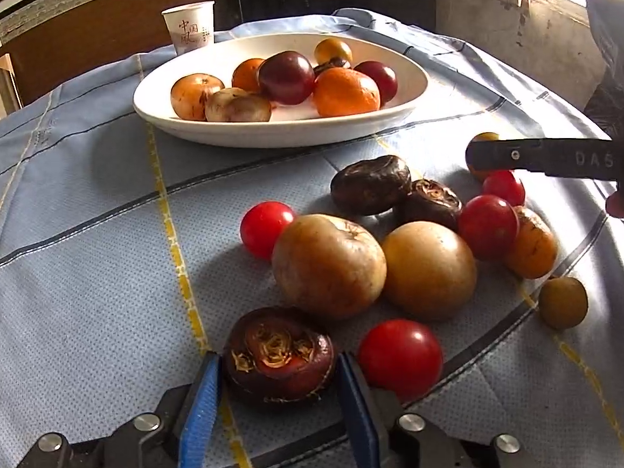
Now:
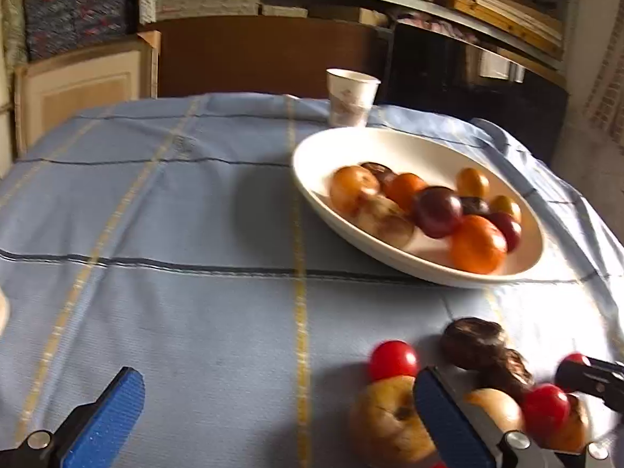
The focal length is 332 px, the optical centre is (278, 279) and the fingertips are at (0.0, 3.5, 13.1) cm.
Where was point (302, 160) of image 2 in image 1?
[141, 95]
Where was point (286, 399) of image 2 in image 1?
[174, 319]
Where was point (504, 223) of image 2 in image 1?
[372, 70]
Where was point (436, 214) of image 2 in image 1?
[285, 78]
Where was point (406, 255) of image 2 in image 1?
[260, 124]
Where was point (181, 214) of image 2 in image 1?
[46, 195]
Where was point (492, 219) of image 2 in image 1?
[356, 68]
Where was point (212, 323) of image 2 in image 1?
[86, 277]
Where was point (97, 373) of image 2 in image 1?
[2, 376]
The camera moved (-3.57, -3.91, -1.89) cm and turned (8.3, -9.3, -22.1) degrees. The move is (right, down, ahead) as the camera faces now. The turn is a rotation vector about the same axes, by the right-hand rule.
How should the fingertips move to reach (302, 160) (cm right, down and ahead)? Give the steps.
In image 1: (141, 95)
Lens distortion: too large to triangulate
Depth ≈ 28.4 cm
Right of the camera ≈ 2.1 cm
Down from the camera ≈ -10.6 cm
Offset = (right, down, depth) - fingertips = (2.1, -10.6, 28.4) - (0.0, 3.5, 13.1) = (2.1, -14.1, 15.3) cm
Between the fingers? no
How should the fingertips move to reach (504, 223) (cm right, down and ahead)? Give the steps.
In image 1: (372, 70)
Lens distortion: too large to triangulate
Depth ≈ 23.6 cm
Right of the camera ≈ 19.5 cm
Down from the camera ≈ -4.8 cm
Offset = (right, down, depth) - fingertips = (19.5, -4.8, 23.6) - (0.0, 3.5, 13.1) = (19.5, -8.3, 10.5) cm
Between the fingers? no
